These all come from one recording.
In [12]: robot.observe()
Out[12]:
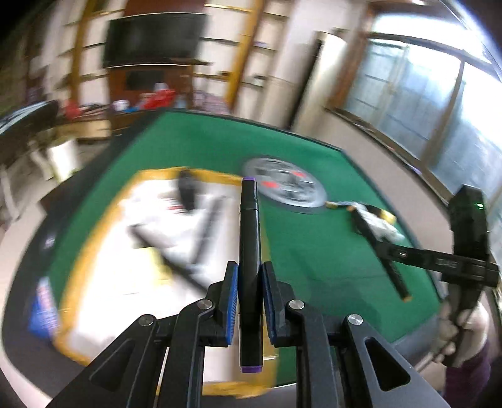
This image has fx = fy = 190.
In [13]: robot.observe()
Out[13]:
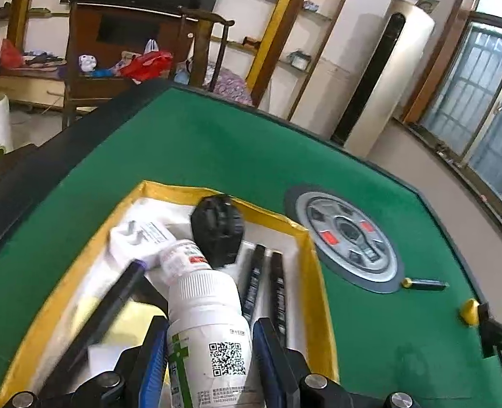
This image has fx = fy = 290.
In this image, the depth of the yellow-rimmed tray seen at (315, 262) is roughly 27 cm.
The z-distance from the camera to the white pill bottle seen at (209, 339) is 9 cm.
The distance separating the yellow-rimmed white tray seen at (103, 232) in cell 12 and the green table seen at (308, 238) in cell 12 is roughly 31 cm.
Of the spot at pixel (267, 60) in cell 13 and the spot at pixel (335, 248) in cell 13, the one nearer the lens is the spot at pixel (335, 248) in cell 13.
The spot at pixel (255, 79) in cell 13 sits 213 cm from the camera.
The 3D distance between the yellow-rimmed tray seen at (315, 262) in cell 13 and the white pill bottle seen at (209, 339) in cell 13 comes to 19 cm.
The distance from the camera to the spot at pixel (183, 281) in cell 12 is 20 cm.
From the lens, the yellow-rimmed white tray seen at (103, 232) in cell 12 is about 19 cm away.
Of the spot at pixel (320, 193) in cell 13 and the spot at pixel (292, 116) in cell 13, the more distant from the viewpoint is the spot at pixel (292, 116) in cell 13.
